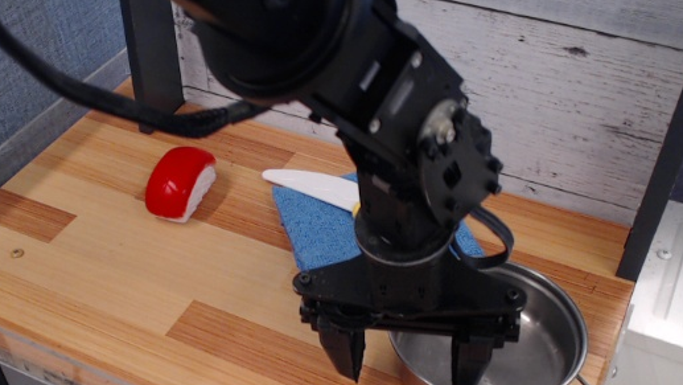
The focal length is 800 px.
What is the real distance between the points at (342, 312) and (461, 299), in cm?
5.6
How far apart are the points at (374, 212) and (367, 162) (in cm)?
2.2
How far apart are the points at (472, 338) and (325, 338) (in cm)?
6.7
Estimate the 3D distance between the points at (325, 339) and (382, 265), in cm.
7.3
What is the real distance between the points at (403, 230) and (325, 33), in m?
0.12
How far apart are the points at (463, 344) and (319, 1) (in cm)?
20.5
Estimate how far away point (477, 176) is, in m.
0.29
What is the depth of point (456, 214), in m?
0.30
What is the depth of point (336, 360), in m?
0.39
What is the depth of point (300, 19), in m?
0.19
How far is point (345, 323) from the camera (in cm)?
37.0
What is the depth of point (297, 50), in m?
0.19
